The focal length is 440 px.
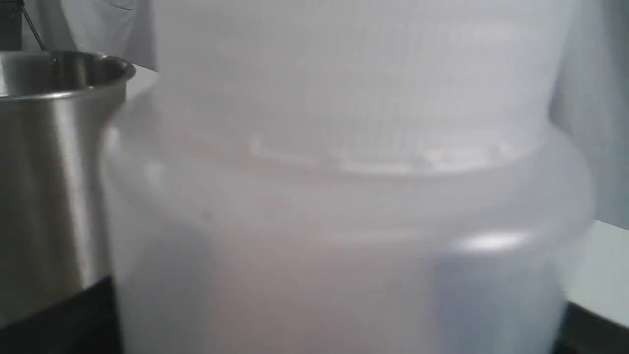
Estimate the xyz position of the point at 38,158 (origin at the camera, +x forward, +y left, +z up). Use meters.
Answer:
(0.154, 0.096, 0.003)

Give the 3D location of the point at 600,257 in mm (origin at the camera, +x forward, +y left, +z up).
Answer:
(334, -215, -69)

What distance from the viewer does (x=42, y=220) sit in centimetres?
16.4

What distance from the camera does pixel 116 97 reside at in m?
0.175

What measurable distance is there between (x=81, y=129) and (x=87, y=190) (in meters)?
0.026

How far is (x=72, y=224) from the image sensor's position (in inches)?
6.78

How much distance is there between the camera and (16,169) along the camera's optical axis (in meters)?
0.151

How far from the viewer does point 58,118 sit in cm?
15.3

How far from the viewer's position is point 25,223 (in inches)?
6.34

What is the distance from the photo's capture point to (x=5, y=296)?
17.2 cm

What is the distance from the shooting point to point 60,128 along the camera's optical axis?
0.155 m

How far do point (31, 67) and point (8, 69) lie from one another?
0.013 m

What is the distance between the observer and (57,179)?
0.161 metres

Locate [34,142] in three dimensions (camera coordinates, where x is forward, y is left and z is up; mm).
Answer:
(151, 96, 8)
